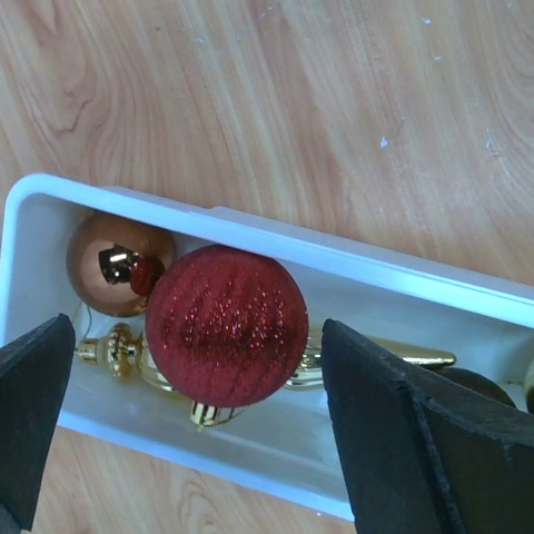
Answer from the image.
(1) depth from camera for the brown ball at pixel (114, 244)
Options: 190 millimeters | 321 millimeters | 540 millimeters | 909 millimeters
Solution: 190 millimeters
(2) Judging by the image, how wide do you think the red glitter ball at pixel (225, 312) is?
Options: 6 millimeters | 27 millimeters | 13 millimeters | 54 millimeters
Solution: 54 millimeters
